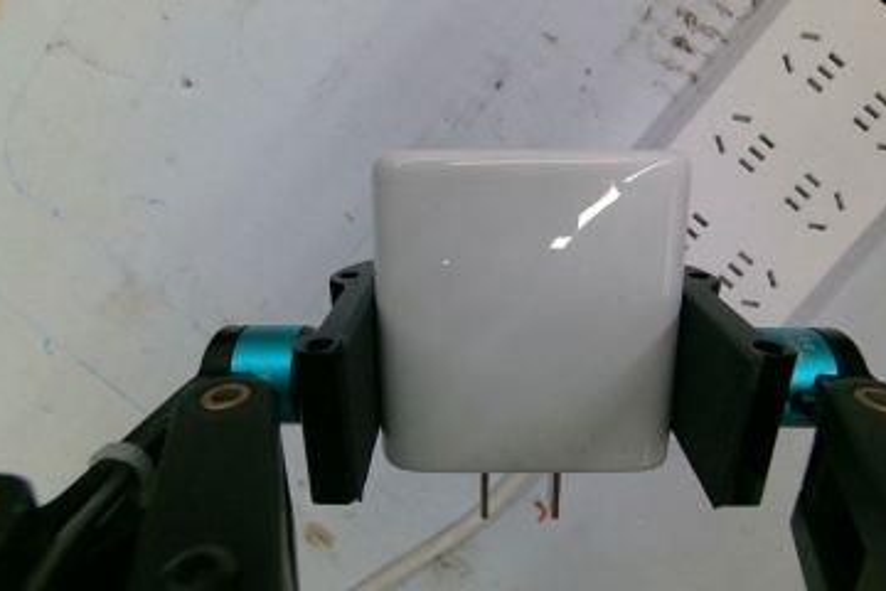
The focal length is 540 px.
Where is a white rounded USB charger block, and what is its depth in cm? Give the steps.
Pixel: (530, 240)
Endpoints: (531, 153), (531, 471)
Apparent span = 471 − 153 = 318 px
True span ≈ 5.3 cm
Depth = focal length × true span ÷ apparent span = 540 × 5.3 ÷ 318 = 9.0 cm
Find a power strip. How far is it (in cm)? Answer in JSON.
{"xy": [860, 80], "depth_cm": 21.8}
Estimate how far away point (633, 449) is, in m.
0.092
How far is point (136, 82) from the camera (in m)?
0.255
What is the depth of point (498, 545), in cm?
26.4
